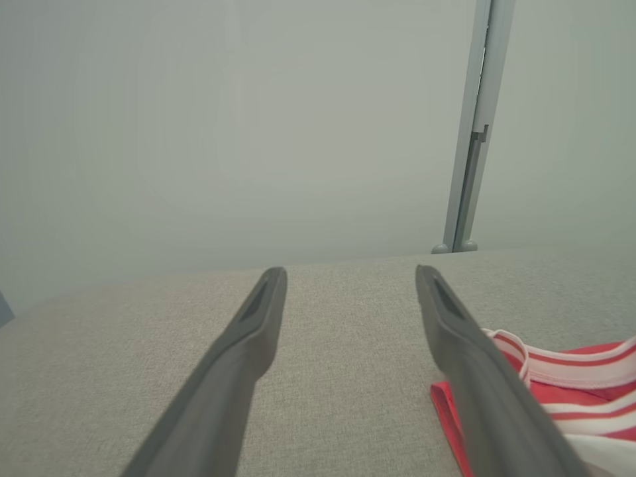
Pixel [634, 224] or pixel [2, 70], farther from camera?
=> pixel [634, 224]
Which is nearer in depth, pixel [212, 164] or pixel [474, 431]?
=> pixel [474, 431]
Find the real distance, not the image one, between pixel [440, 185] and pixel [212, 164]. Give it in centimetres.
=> 45.9 cm
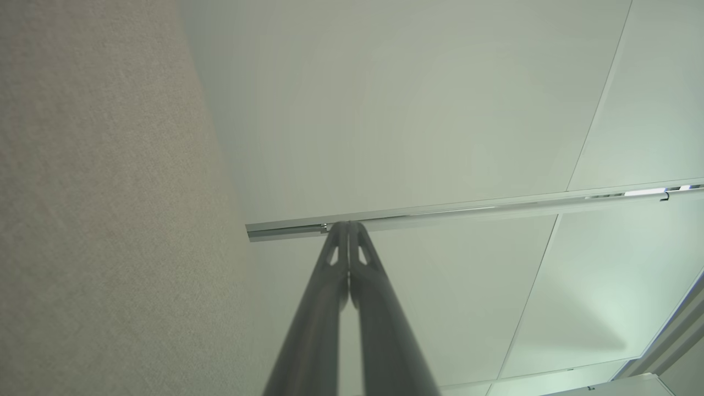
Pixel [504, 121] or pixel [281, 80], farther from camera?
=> pixel [504, 121]
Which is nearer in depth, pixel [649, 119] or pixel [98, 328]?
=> pixel [98, 328]
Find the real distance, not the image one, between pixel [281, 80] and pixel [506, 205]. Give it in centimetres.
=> 74.1 cm
